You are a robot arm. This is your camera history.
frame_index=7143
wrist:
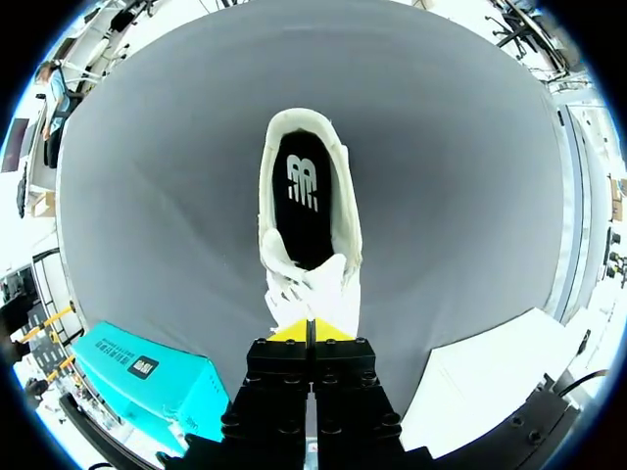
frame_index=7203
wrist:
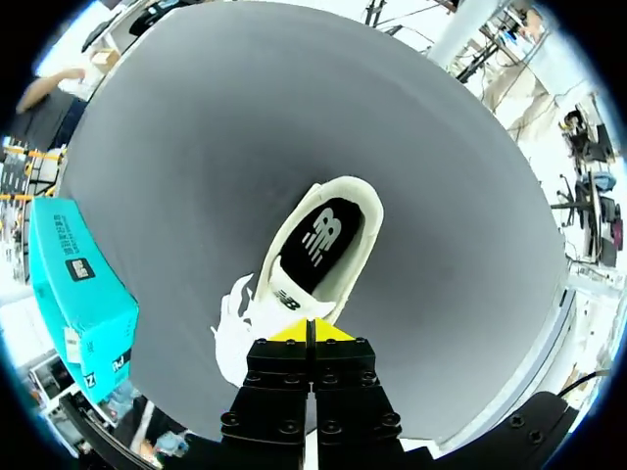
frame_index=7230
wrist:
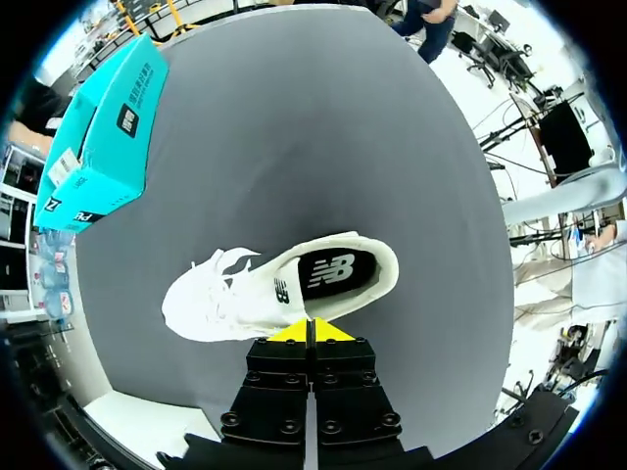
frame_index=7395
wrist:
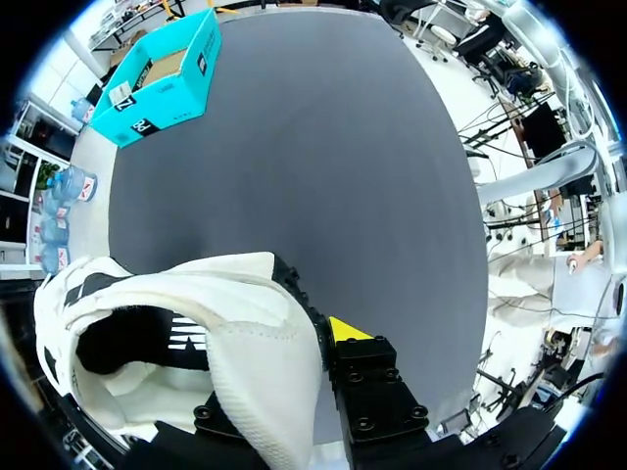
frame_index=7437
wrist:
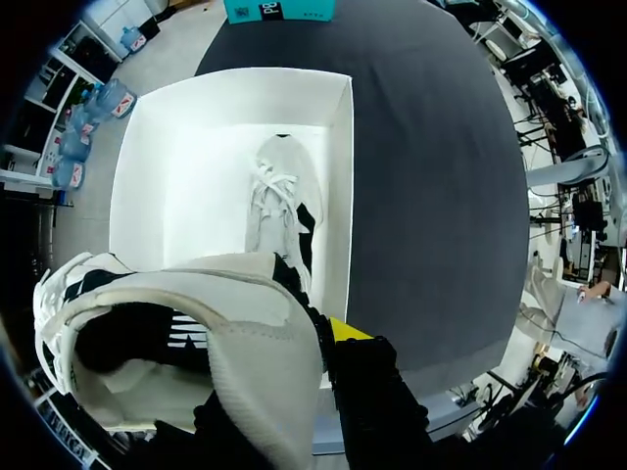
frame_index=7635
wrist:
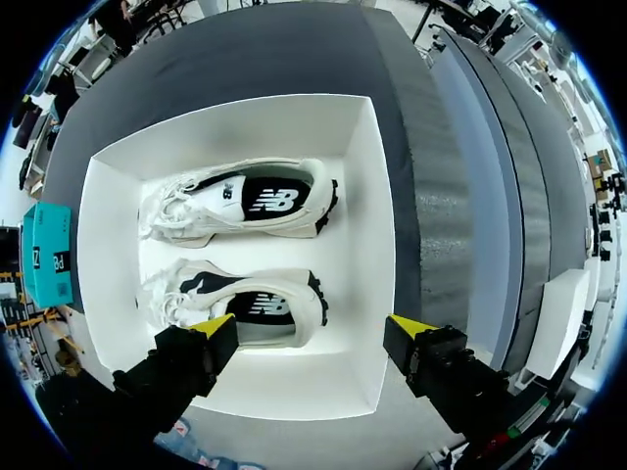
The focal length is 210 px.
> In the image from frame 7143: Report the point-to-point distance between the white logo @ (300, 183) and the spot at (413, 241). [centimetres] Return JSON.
{"value_cm": 16.3}
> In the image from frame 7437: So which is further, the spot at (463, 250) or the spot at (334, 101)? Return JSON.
{"value": "spot at (463, 250)"}
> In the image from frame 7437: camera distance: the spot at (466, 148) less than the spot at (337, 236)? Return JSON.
{"value": false}
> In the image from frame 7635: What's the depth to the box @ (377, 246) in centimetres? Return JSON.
{"value_cm": 17.7}
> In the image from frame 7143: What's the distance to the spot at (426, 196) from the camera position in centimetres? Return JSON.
{"value_cm": 23.8}
